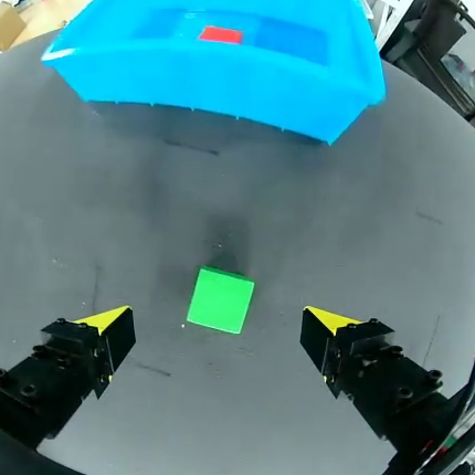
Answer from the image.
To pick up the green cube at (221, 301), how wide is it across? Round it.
3 centimeters
